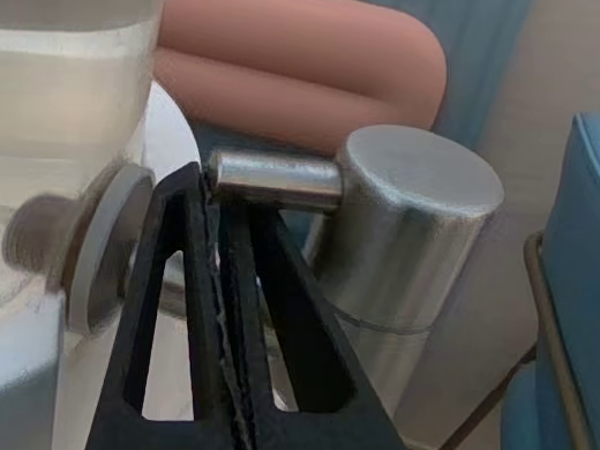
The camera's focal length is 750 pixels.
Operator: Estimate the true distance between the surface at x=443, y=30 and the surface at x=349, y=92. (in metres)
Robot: about 0.146 m
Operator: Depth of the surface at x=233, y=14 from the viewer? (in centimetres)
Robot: about 104.9 cm
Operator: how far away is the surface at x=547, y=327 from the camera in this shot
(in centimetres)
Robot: about 94.4 cm
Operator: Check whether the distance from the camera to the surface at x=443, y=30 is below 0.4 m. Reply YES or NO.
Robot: NO
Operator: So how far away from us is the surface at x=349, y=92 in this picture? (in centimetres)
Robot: about 109.6 cm
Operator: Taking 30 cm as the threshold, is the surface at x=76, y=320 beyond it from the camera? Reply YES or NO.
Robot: NO
